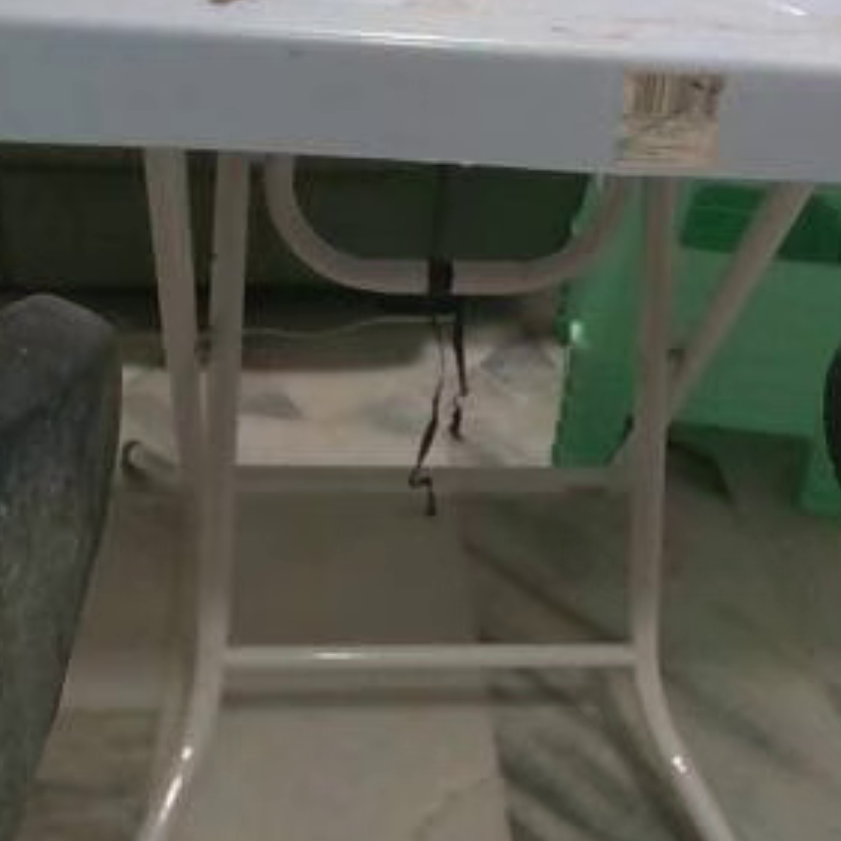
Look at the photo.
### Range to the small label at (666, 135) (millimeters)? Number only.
393

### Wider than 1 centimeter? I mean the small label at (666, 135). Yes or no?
Yes

